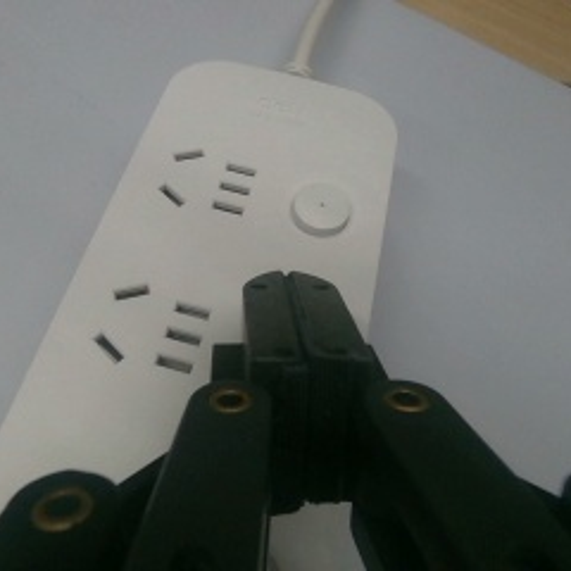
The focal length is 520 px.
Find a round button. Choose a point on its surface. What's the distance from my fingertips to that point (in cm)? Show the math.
Where the fingertips would meet: at (268, 315), depth ≈ 11.2 cm
Round button: at (322, 208), depth ≈ 12.7 cm
Ahead = object depth - fingertip depth = 12.7 - 11.2 = 1.5 cm
Right of the fingertips ≈ 1.4 cm
Down from the fingertips ≈ -2.5 cm
Straight-line distance = sqrt(ahead^2 + right^2 + down^2) = sqrt(1.5^2 + 1.4^2 + (-2.5)^2) = 3.2 cm
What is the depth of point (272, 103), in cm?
14.5
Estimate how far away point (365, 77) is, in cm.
19.9
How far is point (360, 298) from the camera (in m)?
0.117
